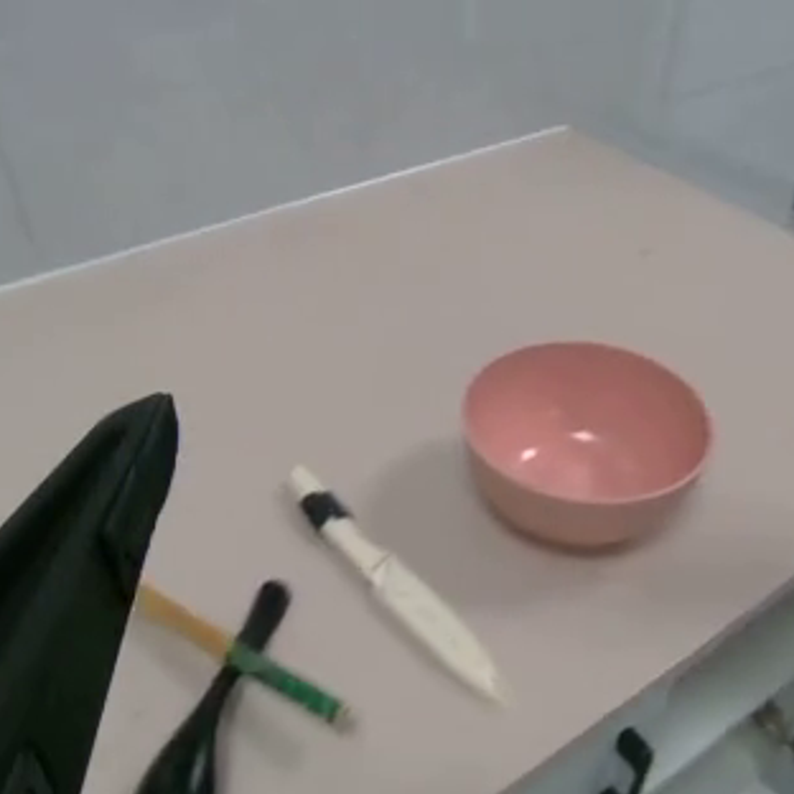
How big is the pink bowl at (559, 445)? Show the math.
Physical size ≈ 14.1 cm
Edges: (469, 445), (708, 445)
Size in the image = 708 − 469 = 239 px
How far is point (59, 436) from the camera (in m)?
0.586
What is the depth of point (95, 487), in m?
0.102
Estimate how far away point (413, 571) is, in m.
0.488
